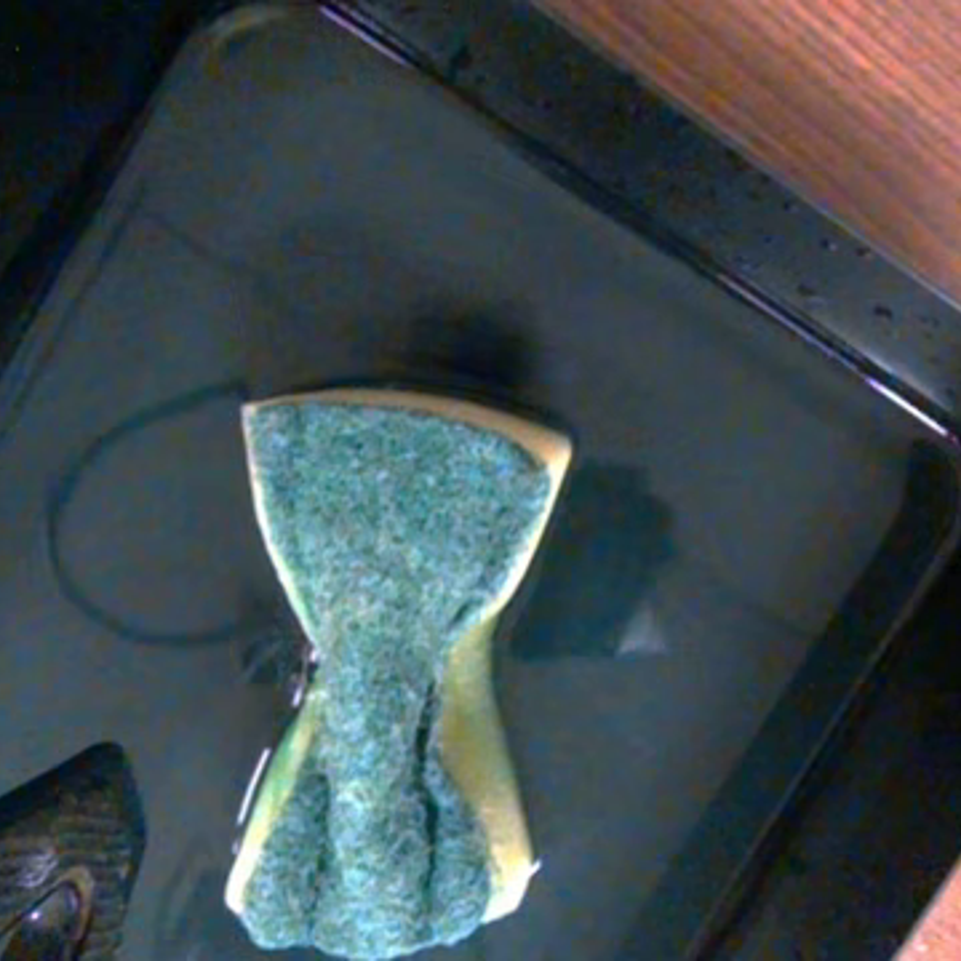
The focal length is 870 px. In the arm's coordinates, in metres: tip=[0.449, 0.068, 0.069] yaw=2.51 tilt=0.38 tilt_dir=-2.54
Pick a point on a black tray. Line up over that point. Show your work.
Black tray: pixel (401, 204)
Going straight down, the gripper lands at: (516, 618)
Error right in the picture ≈ -0.022 m
Error up in the picture ≈ 0.077 m
Picture right, in the arm's axes = (cos(yaw), sin(yaw)) = (cos(2.51), sin(2.51)) = (-0.807, 0.590)
Picture up, in the arm's axes = (-sin(yaw), cos(yaw)) = (-0.590, -0.807)
Move = error right × picture right + error up × picture up = -0.022 × (-0.807, 0.590) + 0.077 × (-0.590, -0.807) = (-0.028, -0.075) m
Target = tip + move = (0.449, 0.068) + (-0.028, -0.075) = (0.421, -0.007) m
Distance to move = √((-0.028)² + (-0.075)²) = 0.080 m
Lined up already (within 0.02 m)? 0.080 ≥ 0.02, so no
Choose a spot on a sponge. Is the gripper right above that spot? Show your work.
Sponge: pixel (401, 479)
Going straight down, the gripper lands at: (516, 618)
Error right in the picture ≈ -0.020 m
Error up in the picture ≈ 0.030 m
Picture right, in the arm's axes = (cos(yaw), sin(yaw)) = (cos(2.51), sin(2.51)) = (-0.807, 0.590)
Picture up, in the arm's axes = (-sin(yaw), cos(yaw)) = (-0.590, -0.807)
Move = error right × picture right + error up × picture up = -0.020 × (-0.807, 0.590) + 0.030 × (-0.590, -0.807) = (-0.002, -0.036) m
Target = tip + move = (0.449, 0.068) + (-0.002, -0.036) = (0.447, 0.032) m
Distance to move = √((-0.002)² + (-0.036)²) = 0.036 m
Lined up (within 0.02 m)? 0.036 ≥ 0.02, so no
